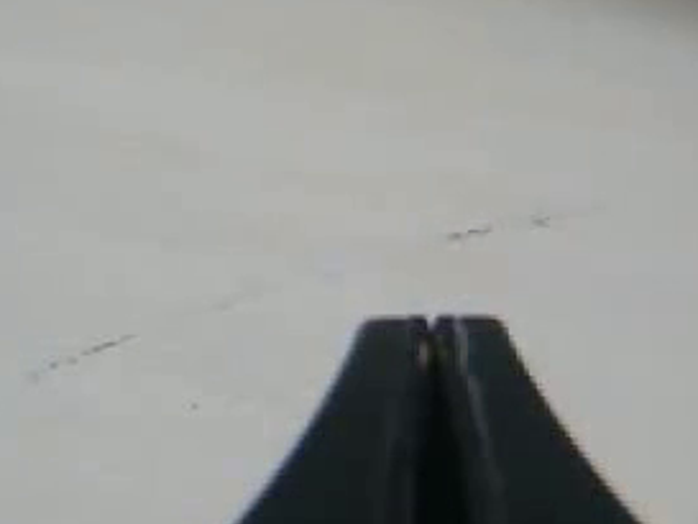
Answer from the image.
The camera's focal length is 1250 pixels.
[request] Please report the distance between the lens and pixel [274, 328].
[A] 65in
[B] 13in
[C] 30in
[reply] [B] 13in
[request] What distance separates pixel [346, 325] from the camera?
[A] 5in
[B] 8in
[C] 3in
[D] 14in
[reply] [D] 14in
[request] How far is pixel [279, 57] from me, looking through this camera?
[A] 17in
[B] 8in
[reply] [A] 17in
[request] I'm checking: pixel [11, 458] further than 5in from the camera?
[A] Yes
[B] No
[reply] [A] Yes
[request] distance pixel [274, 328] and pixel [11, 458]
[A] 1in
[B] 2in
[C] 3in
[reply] [C] 3in
